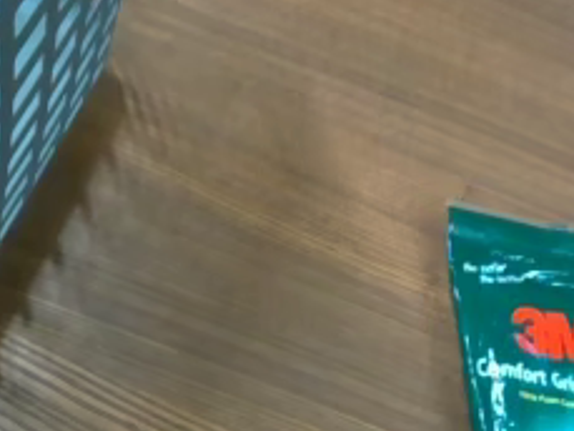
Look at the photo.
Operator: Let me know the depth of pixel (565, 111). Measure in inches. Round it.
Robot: about 24 inches
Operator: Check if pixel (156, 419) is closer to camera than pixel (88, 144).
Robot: yes
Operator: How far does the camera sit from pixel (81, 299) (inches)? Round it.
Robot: about 17 inches
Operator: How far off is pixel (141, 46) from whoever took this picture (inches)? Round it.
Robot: about 21 inches
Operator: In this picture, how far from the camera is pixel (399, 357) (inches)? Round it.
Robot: about 19 inches
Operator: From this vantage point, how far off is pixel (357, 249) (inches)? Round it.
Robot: about 20 inches
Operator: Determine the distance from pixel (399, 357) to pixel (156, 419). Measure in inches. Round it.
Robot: about 6 inches
